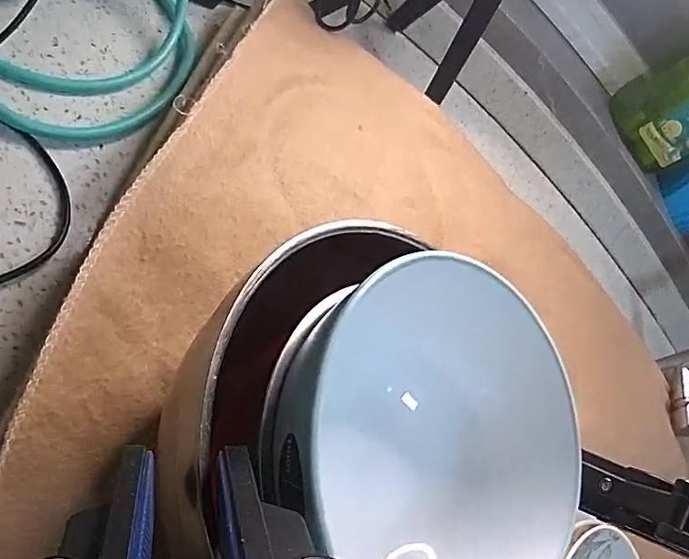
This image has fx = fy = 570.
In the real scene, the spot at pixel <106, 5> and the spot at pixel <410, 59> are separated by twenty-seven centimetres, point to point.
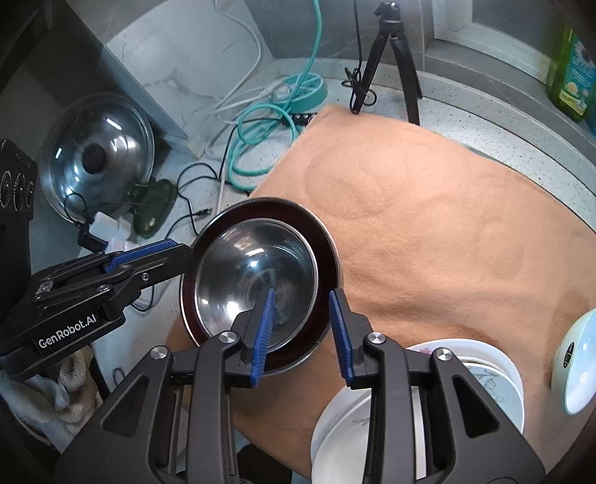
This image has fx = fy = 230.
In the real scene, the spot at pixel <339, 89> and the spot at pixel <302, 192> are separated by twenty-eight centimetres, point to point.
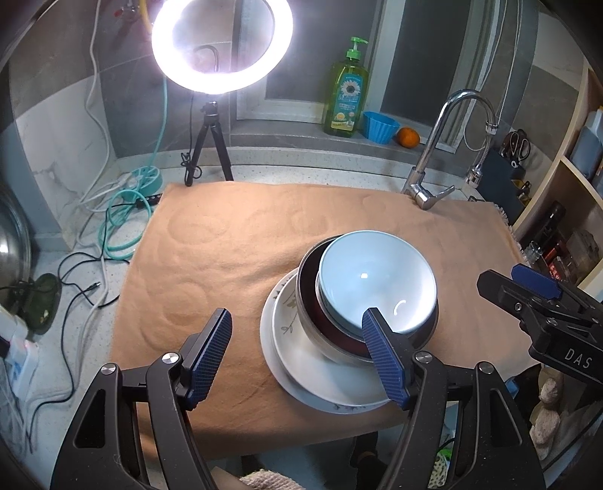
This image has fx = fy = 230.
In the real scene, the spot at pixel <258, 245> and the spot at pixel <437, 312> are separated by twenty-six centimetres, point to point.
